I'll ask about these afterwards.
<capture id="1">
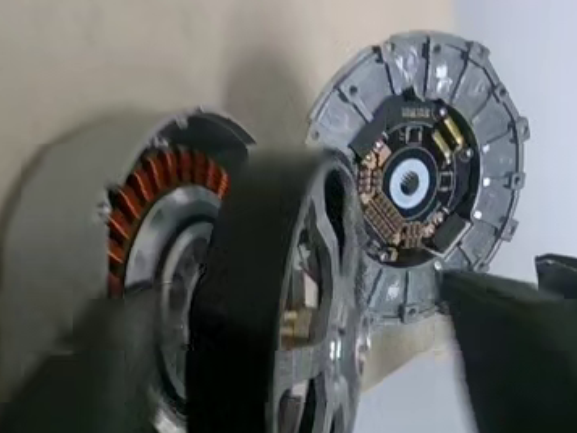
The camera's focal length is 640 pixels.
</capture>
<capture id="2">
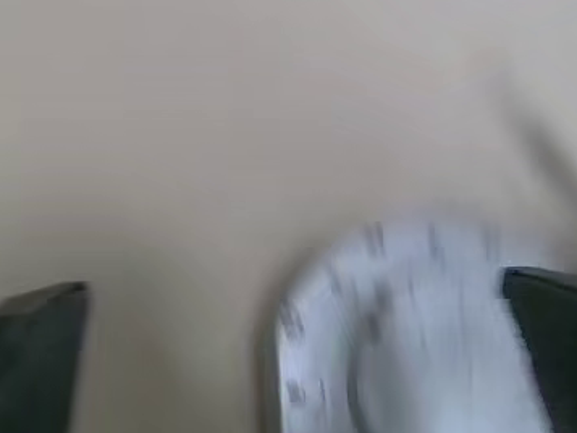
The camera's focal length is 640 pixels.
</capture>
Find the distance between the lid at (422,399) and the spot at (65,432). Best guess: 3.9 inches.
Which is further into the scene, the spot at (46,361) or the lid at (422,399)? That would be the lid at (422,399).
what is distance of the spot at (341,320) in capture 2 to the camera 6.5 inches.
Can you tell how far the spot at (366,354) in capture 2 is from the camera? Estimated at 6.3 inches.
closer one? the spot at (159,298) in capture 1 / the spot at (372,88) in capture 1 The spot at (159,298) in capture 1, I think.
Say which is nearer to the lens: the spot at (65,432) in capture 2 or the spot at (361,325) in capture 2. Going with the spot at (65,432) in capture 2.
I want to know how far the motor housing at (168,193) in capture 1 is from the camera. 5.1 inches.
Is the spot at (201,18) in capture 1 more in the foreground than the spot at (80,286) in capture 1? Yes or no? No
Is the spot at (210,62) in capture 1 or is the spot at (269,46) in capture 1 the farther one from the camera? I think the spot at (269,46) in capture 1.
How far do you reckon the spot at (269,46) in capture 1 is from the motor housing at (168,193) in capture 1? Straight line: 4.7 inches.
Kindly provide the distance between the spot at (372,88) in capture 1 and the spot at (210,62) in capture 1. About 1.9 inches apart.
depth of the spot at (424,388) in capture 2 Around 6.4 inches.
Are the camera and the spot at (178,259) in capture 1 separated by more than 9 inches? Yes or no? No
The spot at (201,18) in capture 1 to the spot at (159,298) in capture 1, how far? About 3.8 inches, straight-line.
